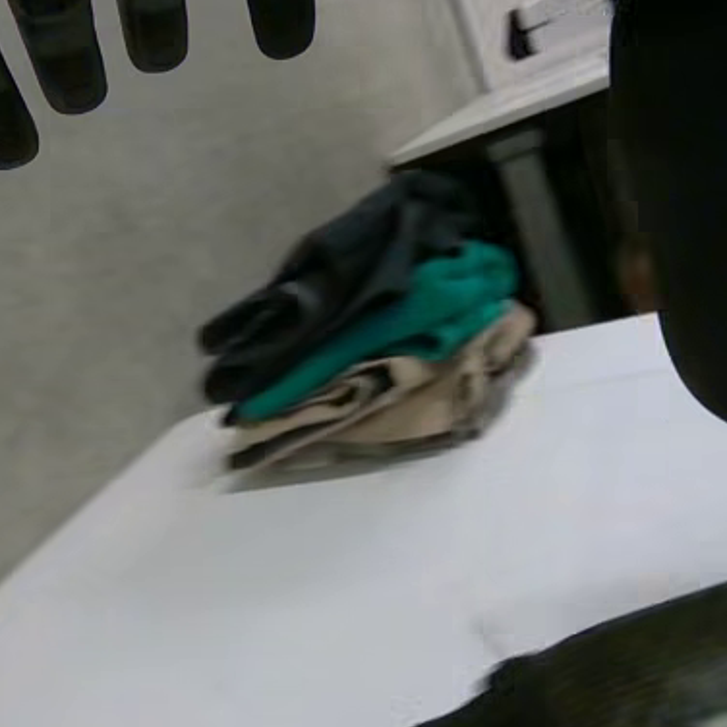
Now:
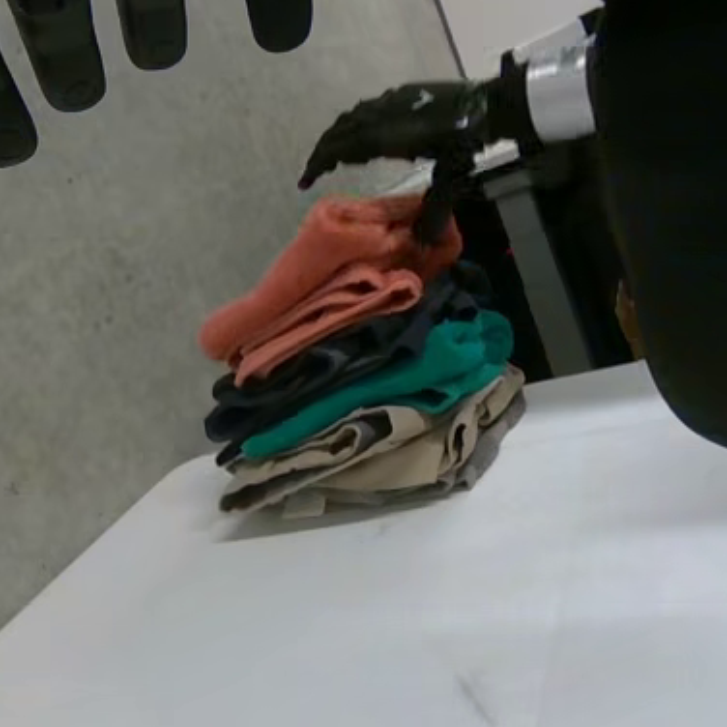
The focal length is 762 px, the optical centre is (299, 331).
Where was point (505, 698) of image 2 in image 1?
[523, 640]
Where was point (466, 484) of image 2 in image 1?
[477, 432]
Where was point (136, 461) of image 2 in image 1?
[138, 416]
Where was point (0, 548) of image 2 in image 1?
[2, 499]
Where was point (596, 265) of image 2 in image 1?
[601, 230]
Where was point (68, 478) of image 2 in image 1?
[70, 431]
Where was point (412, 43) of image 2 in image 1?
[417, 2]
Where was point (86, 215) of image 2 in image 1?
[86, 165]
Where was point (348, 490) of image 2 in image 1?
[357, 442]
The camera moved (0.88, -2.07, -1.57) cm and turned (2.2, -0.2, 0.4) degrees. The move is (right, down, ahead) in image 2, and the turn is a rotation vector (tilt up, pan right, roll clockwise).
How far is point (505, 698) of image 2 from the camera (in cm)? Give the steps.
In image 1: (523, 640)
Lens distortion: small
With the camera's turn undone = (523, 640) rotated by (-2.2, 0.2, -0.4) degrees = (532, 673)
Parallax in x = 532 - 505 = 27 px
Pixels from centre = 532 - 299 = 233 px
Depth = (focal length · move right - pixels from centre · move ahead) / parallax = (762 · 0.88 - 233 · (-1.57)) / 27 = (670.56 - (-365.81)) / 27 = 1036.37 / 27 = 38.4 cm
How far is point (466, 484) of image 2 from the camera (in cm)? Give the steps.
In image 1: (477, 432)
Lens distortion: small
With the camera's turn undone = (477, 432) rotated by (-2.2, 0.2, -0.4) degrees = (482, 461)
Parallax in y = 461 - 484 = -23 px
Pixels from centre = 461 - 331 = 130 px
Depth = (focal length · move down - pixels from centre · move ahead) / parallax = (762 · (-2.07) - 130 · (-1.57)) / (-23) = (-1577.34 - (-204.1)) / (-23) = -1373.24 / (-23) = 59.7 cm
